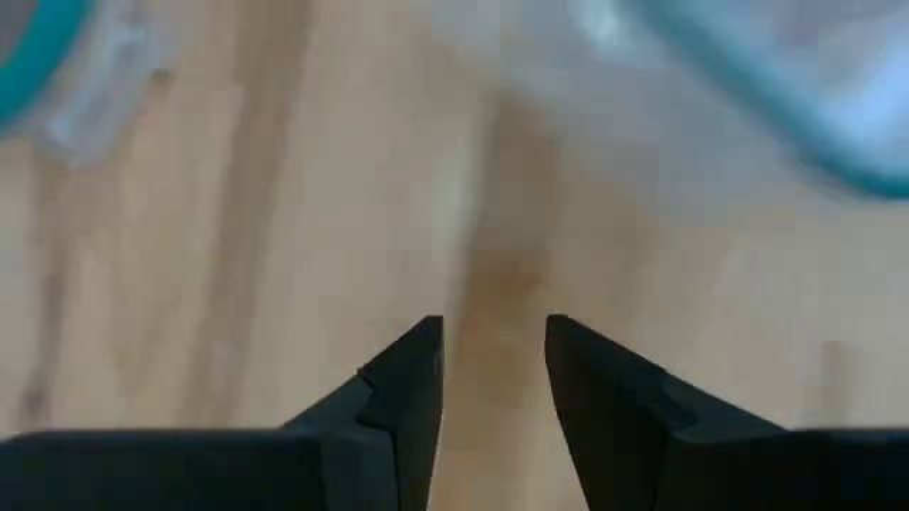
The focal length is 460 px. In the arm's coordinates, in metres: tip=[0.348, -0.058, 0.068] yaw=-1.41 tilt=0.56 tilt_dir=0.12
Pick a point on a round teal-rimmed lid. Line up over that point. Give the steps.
Round teal-rimmed lid: at (39, 54)
Spot straight below the gripper: (483, 345)
Offset right in the picture: about -0.163 m
Offset up in the picture: about 0.103 m
Picture right, in the arm's axes = (cos(yaw), sin(yaw)) = (cos(-1.41), sin(-1.41)) = (0.160, -0.987)
Picture up, in the arm's axes = (-sin(yaw), cos(yaw)) = (0.987, 0.160)
Move = offset right * picture right + offset up * picture up = -0.163 * (0.160, -0.987) + 0.103 * (0.987, 0.160) = (0.076, 0.177) m
Goal = tip + move = (0.348, -0.058) + (0.076, 0.177) = (0.424, 0.119) m
Length of the move = sqrt(0.076^2 + 0.177^2) = 0.193 m
Lined up before moving (within 0.02 m)? 0.193 >= 0.02, so no
